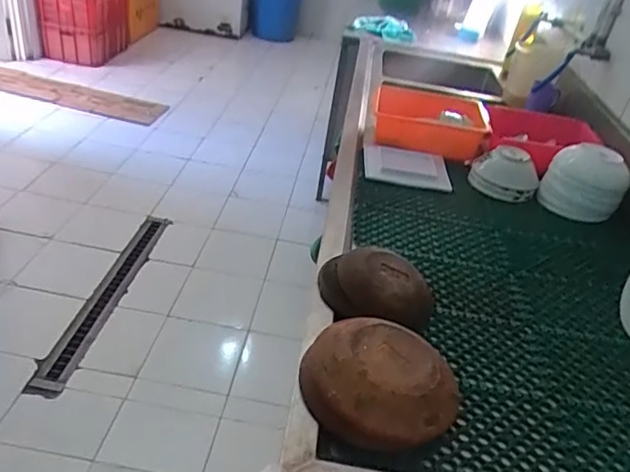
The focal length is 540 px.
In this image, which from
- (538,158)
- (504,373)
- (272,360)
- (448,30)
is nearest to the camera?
(504,373)

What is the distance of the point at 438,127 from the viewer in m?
1.391

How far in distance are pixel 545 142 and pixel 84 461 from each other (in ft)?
4.979

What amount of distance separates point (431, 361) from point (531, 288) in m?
0.368

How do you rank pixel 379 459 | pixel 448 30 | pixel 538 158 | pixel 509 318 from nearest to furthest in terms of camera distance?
pixel 379 459, pixel 509 318, pixel 538 158, pixel 448 30

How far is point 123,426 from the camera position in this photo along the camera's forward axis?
1546 millimetres

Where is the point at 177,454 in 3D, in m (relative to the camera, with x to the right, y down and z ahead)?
(-0.379, 0.603, 1.497)

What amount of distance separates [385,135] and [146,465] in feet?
3.598

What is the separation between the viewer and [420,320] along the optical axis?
2.803ft

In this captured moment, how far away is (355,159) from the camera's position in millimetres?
1308

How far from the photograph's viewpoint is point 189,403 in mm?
1630

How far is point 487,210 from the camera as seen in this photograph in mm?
1207

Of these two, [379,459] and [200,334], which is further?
[200,334]

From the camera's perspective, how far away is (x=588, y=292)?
0.989 m

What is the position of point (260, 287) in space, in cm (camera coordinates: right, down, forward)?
(-21.4, 20.3, 214.4)

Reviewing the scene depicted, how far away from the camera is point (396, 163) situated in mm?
1281

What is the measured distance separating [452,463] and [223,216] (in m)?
1.822

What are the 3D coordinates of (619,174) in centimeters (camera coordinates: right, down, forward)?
(67.0, -13.5, 119.4)

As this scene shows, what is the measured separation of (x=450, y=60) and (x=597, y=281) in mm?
1519

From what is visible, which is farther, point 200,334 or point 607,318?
point 200,334

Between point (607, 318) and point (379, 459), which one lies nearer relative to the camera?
point (379, 459)

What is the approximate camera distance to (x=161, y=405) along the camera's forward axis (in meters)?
1.612

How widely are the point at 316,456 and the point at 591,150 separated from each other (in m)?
0.992
